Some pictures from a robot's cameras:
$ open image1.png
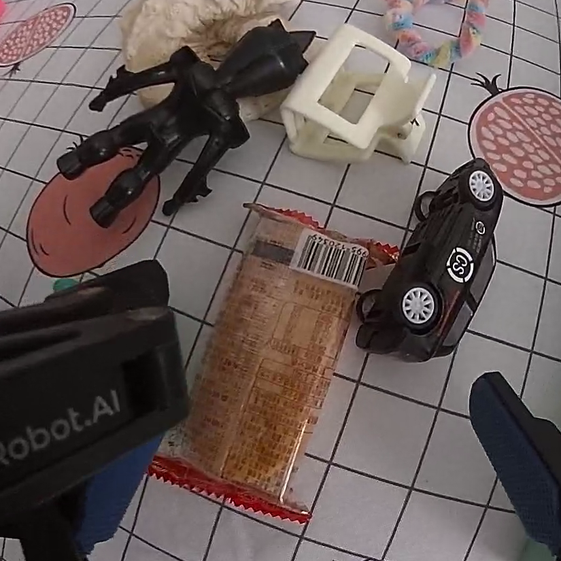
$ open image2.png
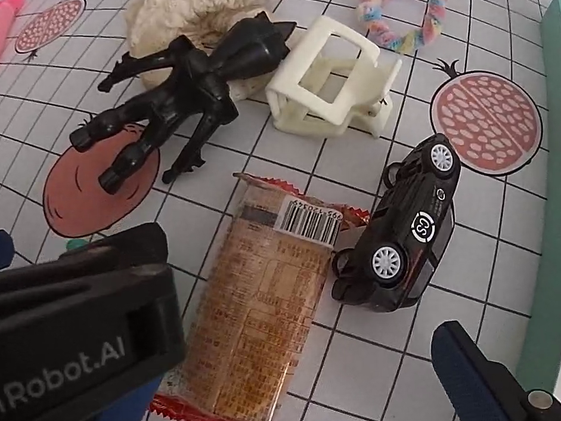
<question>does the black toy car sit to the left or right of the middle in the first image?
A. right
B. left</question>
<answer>A</answer>
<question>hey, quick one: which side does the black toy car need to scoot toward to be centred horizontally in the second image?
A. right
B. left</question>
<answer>B</answer>
